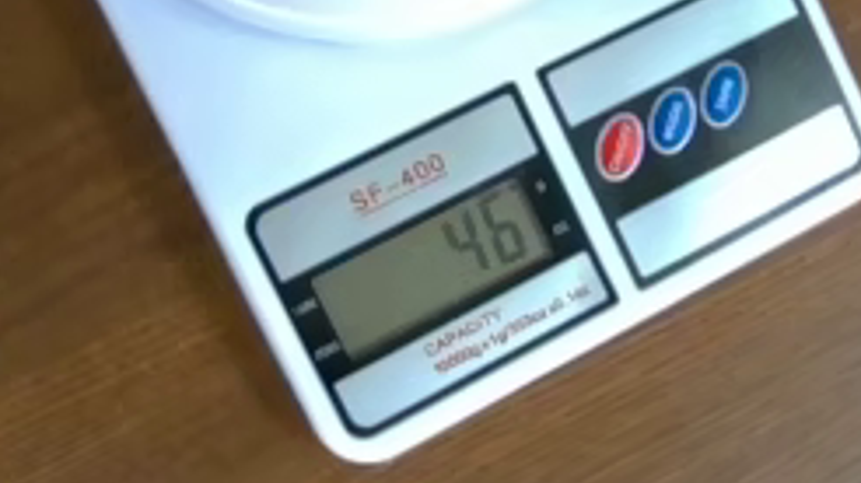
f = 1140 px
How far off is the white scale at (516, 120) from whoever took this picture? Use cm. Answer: The camera is 25.7 centimeters from the white scale at (516, 120).
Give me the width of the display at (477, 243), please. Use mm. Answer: About 19 millimeters, judging by the image.
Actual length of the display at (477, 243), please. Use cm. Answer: Somewhere around 5.2 centimeters.
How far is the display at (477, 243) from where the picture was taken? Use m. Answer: Close to 0.255 meters.
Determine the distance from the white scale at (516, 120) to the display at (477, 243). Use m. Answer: Looks like 0.029 meters.
